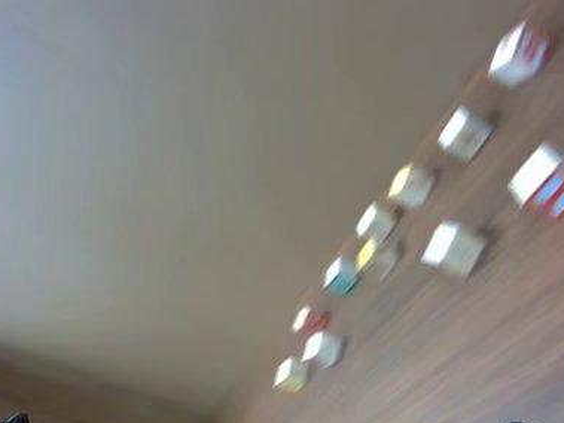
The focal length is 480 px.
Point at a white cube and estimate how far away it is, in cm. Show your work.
Location: (454, 250)
Edges: (431, 238), (477, 261)
Apparent size = √((477 - 431)² + (261 - 238)²) = 51 px
Actual size ≈ 3.9 cm
Depth = focal length · actual size / apparent size = 480 · 3.9 / 51 = 36.7 cm
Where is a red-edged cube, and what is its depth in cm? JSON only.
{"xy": [549, 186], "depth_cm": 30.2}
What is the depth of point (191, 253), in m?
0.79
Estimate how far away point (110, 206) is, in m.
0.75
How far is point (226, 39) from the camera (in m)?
0.56
